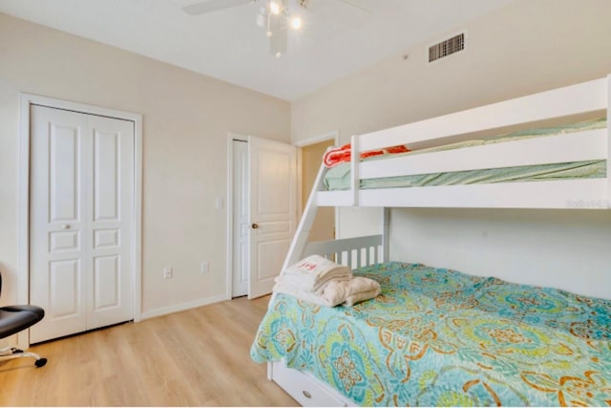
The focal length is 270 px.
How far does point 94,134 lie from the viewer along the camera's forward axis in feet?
7.93

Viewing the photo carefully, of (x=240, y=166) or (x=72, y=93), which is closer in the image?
(x=72, y=93)

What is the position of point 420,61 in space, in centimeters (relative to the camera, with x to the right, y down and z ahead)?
(104, -129, 241)

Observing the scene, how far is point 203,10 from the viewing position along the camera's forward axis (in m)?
1.55

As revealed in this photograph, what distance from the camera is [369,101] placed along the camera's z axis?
9.28 ft

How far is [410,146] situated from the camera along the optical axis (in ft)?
8.34

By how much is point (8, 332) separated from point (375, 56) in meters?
3.53

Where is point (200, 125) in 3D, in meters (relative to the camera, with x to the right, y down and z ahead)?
(-1.20, -0.89, 3.03)

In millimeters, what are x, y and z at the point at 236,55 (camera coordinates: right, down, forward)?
(-685, -1464, 2639)

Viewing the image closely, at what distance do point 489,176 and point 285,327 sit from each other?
4.22ft

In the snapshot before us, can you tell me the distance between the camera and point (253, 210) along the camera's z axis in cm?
328

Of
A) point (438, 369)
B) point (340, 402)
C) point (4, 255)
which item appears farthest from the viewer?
point (4, 255)

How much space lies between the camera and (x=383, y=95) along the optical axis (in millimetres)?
2709

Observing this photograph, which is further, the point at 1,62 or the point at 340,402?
the point at 1,62

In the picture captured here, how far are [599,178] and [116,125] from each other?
10.8 feet

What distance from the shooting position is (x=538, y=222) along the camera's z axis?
5.95 ft

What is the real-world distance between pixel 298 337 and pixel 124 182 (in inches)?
88.4

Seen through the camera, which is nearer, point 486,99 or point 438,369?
point 438,369

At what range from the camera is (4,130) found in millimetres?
2020

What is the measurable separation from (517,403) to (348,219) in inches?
93.3

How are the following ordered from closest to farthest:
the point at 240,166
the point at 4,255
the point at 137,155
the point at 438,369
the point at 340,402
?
the point at 438,369
the point at 340,402
the point at 4,255
the point at 137,155
the point at 240,166

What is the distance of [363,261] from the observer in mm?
2883

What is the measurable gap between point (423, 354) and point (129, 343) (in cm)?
234
